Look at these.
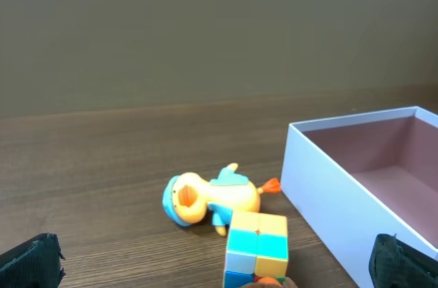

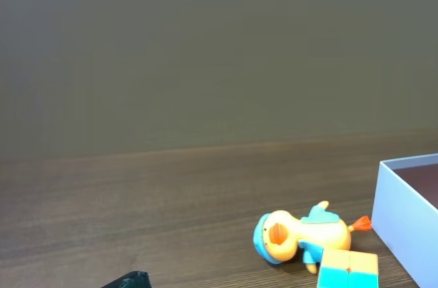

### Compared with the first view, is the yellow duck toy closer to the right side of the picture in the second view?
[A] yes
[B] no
A

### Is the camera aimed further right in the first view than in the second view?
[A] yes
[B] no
A

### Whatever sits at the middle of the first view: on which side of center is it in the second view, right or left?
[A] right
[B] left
A

